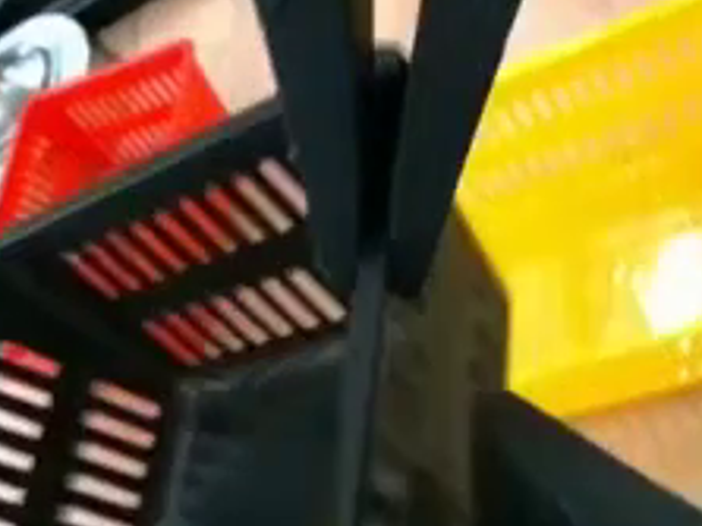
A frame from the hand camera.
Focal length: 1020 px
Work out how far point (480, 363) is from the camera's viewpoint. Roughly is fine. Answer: 15 cm
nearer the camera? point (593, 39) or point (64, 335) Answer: point (64, 335)
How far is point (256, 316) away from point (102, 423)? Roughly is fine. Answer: 4 cm
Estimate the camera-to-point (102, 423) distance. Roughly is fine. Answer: 21 cm
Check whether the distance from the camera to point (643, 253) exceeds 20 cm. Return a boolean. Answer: true
